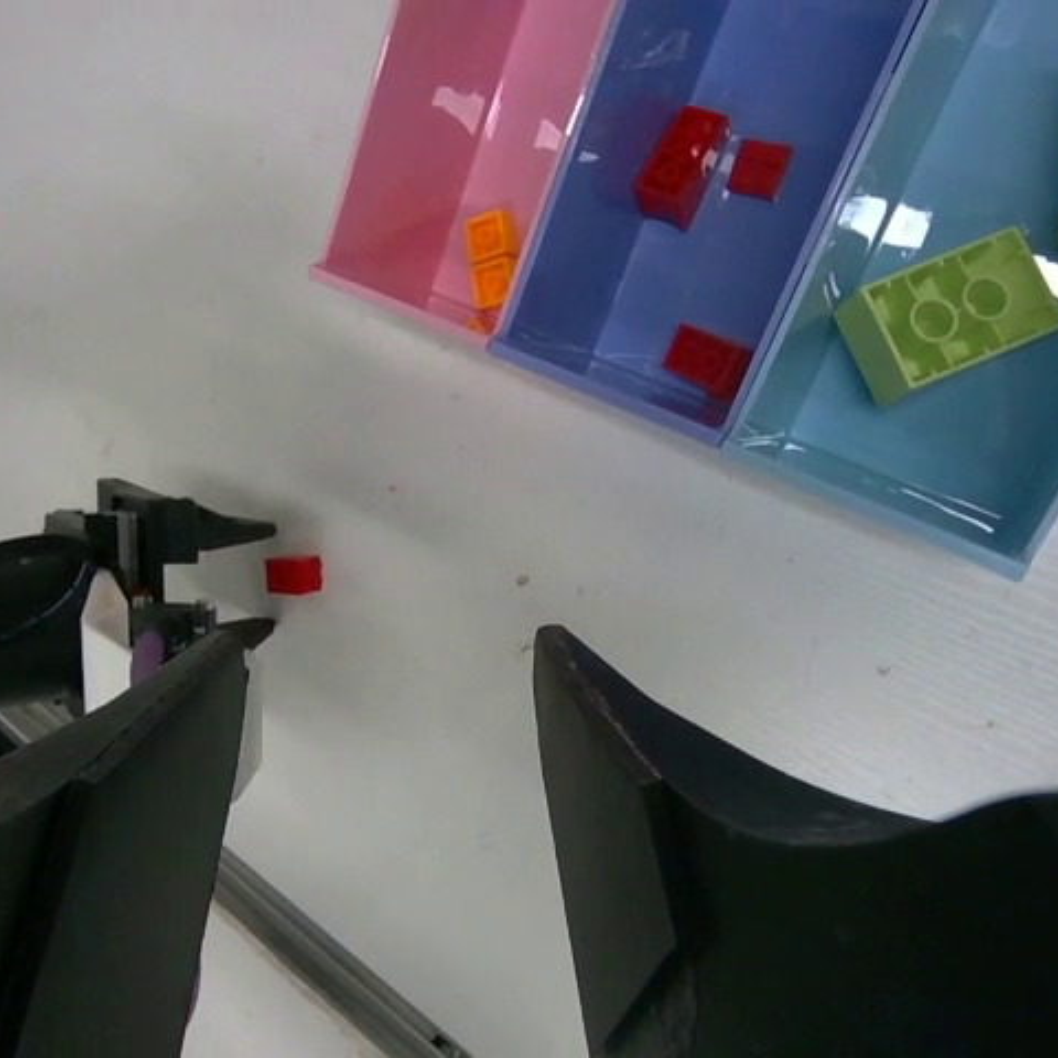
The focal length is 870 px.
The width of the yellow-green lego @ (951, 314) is 3 cm.
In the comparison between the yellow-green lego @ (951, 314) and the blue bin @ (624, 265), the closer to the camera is the yellow-green lego.
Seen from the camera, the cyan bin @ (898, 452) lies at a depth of 27 cm.
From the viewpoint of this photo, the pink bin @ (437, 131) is 31 cm away.
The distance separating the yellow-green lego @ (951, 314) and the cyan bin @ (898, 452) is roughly 5 cm.
